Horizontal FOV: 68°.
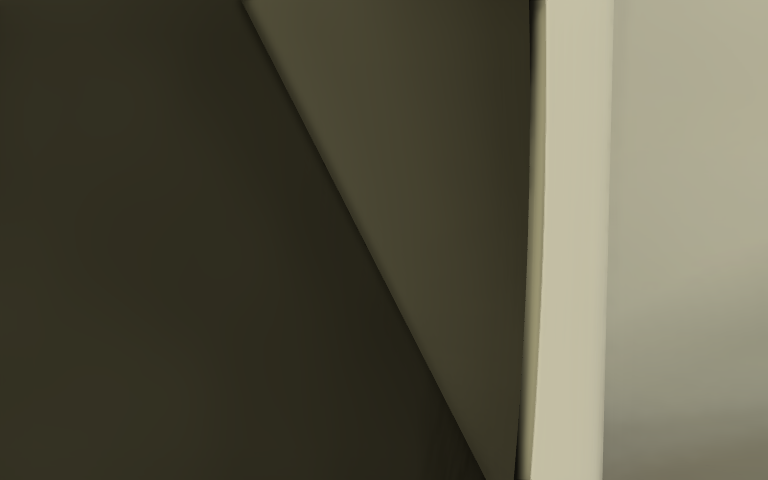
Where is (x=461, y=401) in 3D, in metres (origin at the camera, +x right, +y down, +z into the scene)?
(0.083, 0.172, 0.612)

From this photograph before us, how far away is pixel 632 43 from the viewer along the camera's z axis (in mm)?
233

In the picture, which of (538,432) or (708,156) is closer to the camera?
(538,432)

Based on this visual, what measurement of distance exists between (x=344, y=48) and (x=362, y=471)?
294mm

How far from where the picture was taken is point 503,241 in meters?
0.364

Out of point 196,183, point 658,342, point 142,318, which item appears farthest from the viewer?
point 658,342

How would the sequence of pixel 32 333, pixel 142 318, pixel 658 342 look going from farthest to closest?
pixel 658 342, pixel 142 318, pixel 32 333

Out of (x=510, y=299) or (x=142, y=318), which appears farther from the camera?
(x=510, y=299)

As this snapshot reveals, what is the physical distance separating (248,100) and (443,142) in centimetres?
10.3

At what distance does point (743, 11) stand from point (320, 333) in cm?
26.0

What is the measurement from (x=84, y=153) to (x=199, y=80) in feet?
0.220

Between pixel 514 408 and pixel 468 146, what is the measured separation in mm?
374

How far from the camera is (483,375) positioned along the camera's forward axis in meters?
0.542

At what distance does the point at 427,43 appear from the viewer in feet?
0.847

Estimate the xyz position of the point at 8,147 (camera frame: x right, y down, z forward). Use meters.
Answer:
(-0.108, -0.027, 0.165)

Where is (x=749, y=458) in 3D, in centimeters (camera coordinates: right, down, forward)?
(34.7, 20.7, 54.4)

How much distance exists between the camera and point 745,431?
499 millimetres

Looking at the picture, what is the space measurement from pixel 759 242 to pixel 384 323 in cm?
25.2

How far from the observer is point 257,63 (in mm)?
278

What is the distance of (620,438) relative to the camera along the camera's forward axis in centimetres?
58.4

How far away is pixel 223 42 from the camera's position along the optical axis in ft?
0.831

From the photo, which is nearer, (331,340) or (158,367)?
(158,367)

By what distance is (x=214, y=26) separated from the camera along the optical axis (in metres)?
0.247
